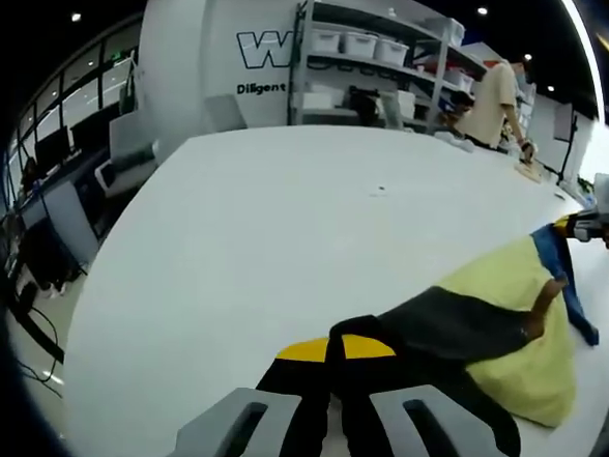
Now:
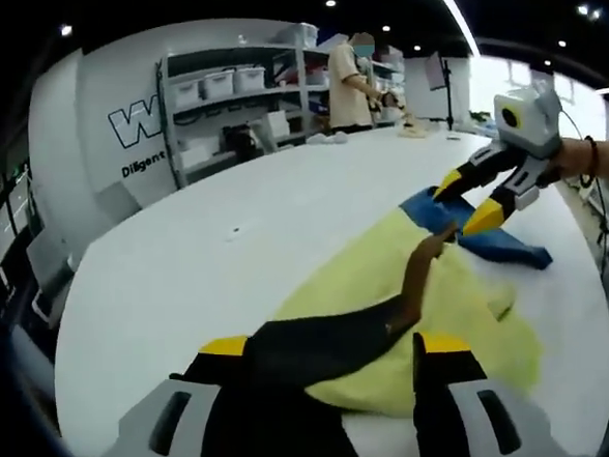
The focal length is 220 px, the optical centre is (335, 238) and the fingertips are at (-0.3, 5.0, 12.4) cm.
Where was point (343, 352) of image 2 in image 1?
[494, 337]
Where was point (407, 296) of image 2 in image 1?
[535, 314]
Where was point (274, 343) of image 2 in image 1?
[444, 307]
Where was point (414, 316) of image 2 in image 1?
[540, 332]
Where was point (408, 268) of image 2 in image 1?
[539, 296]
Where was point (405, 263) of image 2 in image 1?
[538, 291]
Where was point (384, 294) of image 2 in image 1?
[521, 306]
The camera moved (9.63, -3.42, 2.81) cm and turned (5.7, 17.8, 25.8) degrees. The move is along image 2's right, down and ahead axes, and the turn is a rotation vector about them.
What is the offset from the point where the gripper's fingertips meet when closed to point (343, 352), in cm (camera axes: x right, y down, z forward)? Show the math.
In image 1: (494, 337)
Lens distortion: too large to triangulate
Depth ≈ 13.2 cm
Right of the camera ≈ 0.5 cm
Down from the camera ≈ 7.6 cm
Offset = (right, down, depth) − fingertips = (0.5, 7.6, 13.2) − (-0.3, 5.0, 12.4) = (0.8, 2.6, 0.8) cm
If I closed now, would that point be between the fingertips? no
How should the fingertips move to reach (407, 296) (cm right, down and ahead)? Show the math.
In image 1: (535, 314)
Lens distortion: too large to triangulate
Depth ≈ 15.2 cm
Right of the camera ≈ 5.3 cm
Down from the camera ≈ 4.3 cm
Offset = (right, down, depth) − fingertips = (5.3, 4.3, 15.2) − (-0.3, 5.0, 12.4) = (5.6, -0.7, 2.8) cm
If I closed now, would that point be between the fingertips? no
